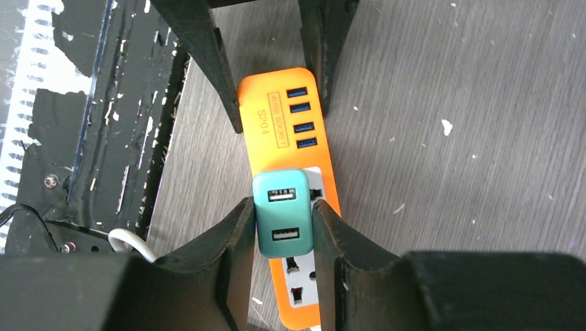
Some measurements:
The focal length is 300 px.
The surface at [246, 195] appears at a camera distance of 8.7 inches.
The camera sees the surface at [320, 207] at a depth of 5.0 inches.
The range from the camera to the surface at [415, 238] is 8.2 inches.
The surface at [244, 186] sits 8.7 inches from the camera.
